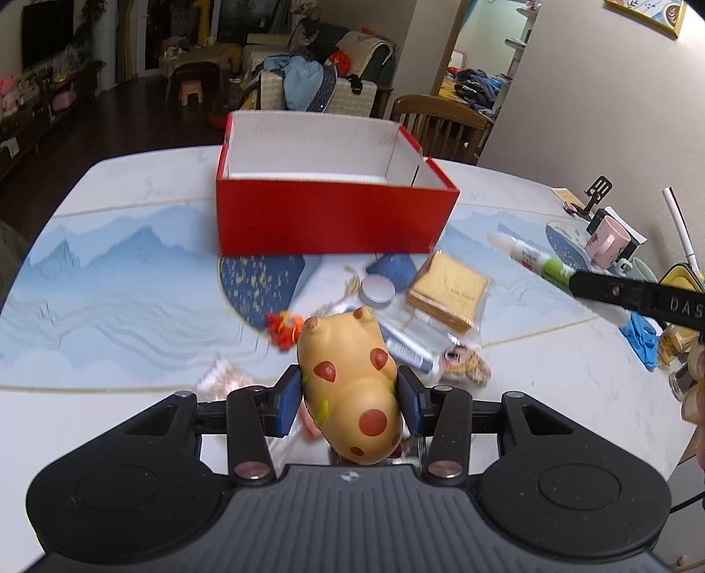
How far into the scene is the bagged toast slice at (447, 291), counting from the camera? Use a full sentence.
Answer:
The distance between the lens and the bagged toast slice at (447, 291) is 0.372 meters.
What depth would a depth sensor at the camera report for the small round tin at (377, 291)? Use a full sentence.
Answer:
The camera depth at the small round tin at (377, 291) is 0.364 meters.
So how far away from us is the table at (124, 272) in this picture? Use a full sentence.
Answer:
From the lens, the table at (124, 272) is about 0.321 meters away.
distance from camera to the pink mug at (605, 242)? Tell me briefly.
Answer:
The pink mug at (605, 242) sits 0.513 meters from the camera.
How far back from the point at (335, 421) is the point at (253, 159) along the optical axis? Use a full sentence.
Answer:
Relative to the camera, the point at (253, 159) is deeper than the point at (335, 421) by 0.355 meters.
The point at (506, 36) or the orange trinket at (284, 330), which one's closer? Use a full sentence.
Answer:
Between the orange trinket at (284, 330) and the point at (506, 36), the one that comes first in depth is the orange trinket at (284, 330).
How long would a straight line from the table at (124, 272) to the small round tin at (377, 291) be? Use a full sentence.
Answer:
The small round tin at (377, 291) lies at a distance from the table at (124, 272) of about 0.298 meters.
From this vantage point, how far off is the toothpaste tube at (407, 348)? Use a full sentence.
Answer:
From the viewpoint of this photo, the toothpaste tube at (407, 348) is 0.267 meters away.
